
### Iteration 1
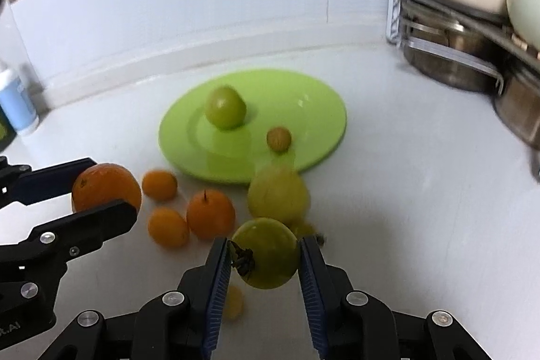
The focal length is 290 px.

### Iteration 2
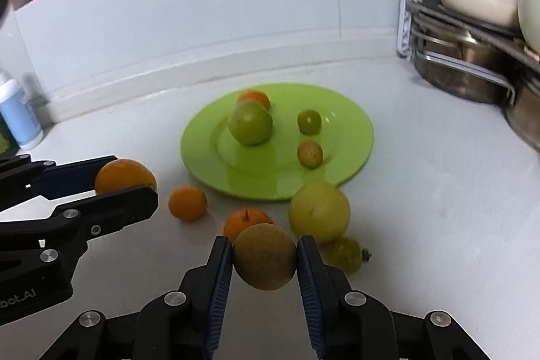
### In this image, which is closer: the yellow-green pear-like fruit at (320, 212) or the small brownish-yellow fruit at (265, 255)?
the small brownish-yellow fruit

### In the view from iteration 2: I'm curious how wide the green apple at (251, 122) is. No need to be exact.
around 52 millimeters

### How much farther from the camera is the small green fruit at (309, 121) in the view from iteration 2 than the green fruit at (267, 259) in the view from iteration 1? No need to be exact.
220 millimeters

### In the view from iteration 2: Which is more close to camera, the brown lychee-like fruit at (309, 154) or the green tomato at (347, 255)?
the green tomato

